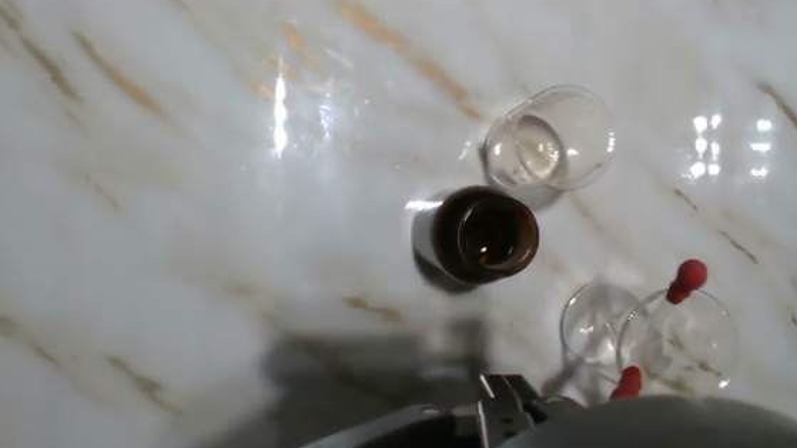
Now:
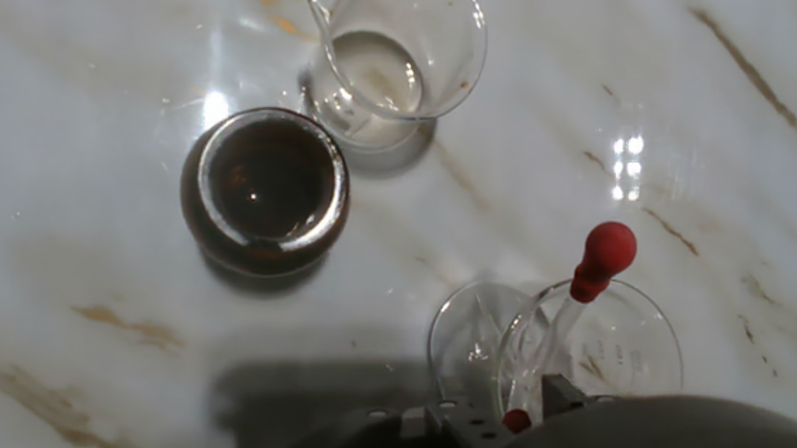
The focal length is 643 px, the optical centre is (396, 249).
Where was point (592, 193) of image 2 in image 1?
[680, 220]
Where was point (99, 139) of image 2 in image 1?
[357, 192]
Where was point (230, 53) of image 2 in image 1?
[435, 133]
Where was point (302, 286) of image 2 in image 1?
[479, 285]
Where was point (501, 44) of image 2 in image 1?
[615, 117]
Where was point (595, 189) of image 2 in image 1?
[682, 217]
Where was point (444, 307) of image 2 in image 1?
[571, 301]
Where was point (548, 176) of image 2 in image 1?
[647, 208]
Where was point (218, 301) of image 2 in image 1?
[427, 294]
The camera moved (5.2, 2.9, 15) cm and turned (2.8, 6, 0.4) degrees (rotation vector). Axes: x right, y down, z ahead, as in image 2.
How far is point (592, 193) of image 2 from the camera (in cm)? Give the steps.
Same point in image 1: (680, 220)
Lens distortion: small
With the camera's turn undone = (680, 220) rotated by (-2.8, -6, -0.4) degrees = (602, 250)
Parallax in y = 250 - 193 = 57 px
Pixels from centre = 250 - 249 = 1 px
Depth = (focal length * move down - pixels from centre * move ahead) / parallax = (643 * 2.9 - 1 * 15) / 57 = (1864.7 - 15) / 57 = 1849.7 / 57 = 32.5 cm
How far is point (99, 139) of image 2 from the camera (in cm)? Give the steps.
Same point in image 1: (357, 192)
Lens distortion: small
With the camera's turn undone = (357, 192) rotated by (-2.8, -6, -0.4) degrees = (289, 224)
Parallax in x = 289 - 99 = 190 px
Pixels from centre = 289 - 396 = -107 px
Depth = (focal length * move right - pixels from centre * move ahead) / parallax = (643 * 5.2 - (-107) * 15) / 190 = (3343.6 - (-1605)) / 190 = 4948.6 / 190 = 26.0 cm
